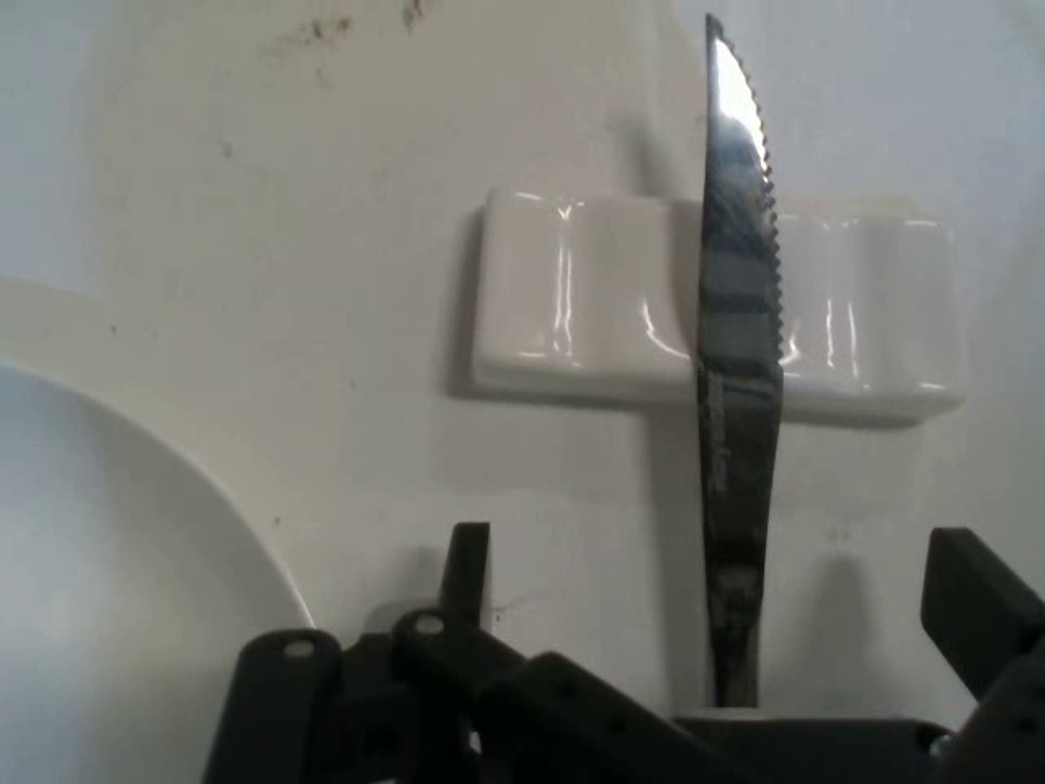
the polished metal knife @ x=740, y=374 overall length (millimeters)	137
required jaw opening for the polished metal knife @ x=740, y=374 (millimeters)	16
